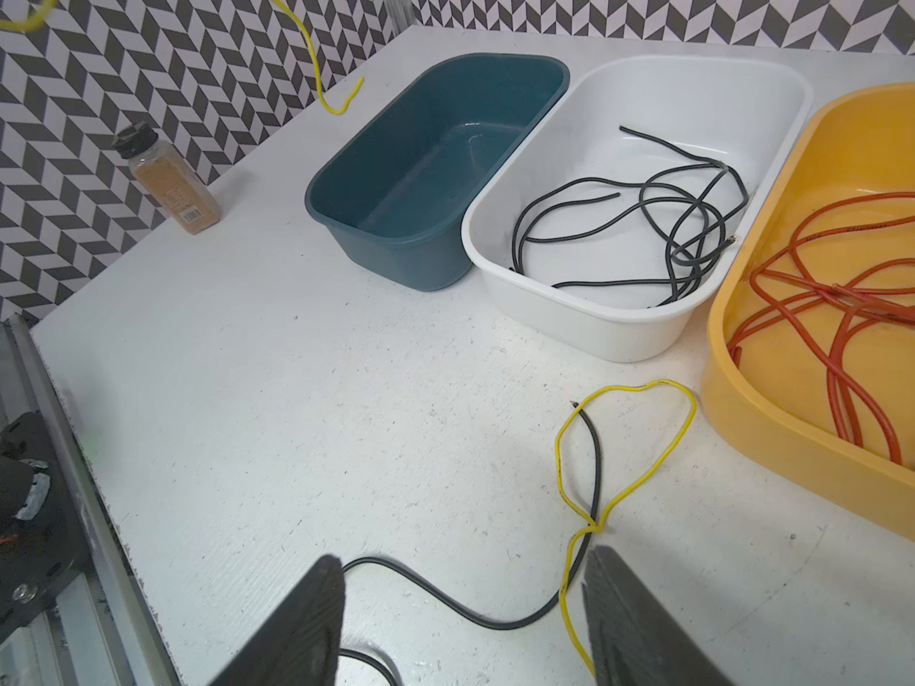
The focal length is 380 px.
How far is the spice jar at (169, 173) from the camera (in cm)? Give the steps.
Actual span ≈ 5.3 cm
Edges: (149, 192), (185, 160)
Apparent span = √((185 − 149)² + (192 − 160)²) = 48 px
Distance = focal length × actual span / apparent span = 380 × 5.3 / 48 = 42.0 cm
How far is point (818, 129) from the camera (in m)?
0.248
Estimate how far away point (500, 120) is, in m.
0.445
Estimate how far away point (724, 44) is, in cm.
43.2
